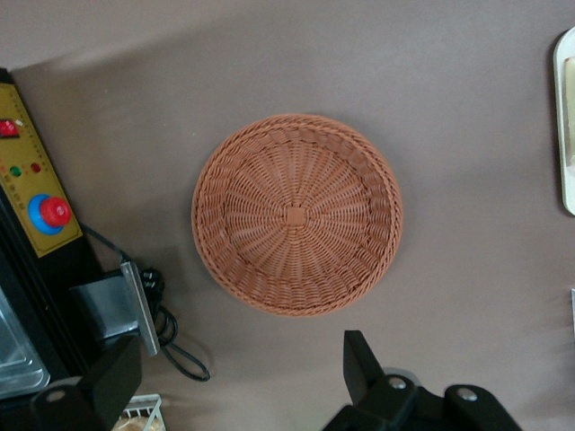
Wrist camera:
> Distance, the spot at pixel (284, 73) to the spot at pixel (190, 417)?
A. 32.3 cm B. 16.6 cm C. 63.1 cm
C.
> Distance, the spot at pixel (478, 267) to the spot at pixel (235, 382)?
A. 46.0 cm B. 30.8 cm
A.
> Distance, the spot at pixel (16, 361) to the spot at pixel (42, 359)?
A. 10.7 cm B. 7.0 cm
B.
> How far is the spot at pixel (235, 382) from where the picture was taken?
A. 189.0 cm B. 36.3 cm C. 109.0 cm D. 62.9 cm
D.
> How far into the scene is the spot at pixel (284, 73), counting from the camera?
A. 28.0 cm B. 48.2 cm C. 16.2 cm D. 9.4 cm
B.
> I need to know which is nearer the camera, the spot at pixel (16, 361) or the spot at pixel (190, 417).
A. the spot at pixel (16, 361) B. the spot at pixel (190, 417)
A.
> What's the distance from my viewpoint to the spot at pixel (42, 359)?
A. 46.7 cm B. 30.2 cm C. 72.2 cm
A.
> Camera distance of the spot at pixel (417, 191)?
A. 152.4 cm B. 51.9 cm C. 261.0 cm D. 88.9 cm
B.
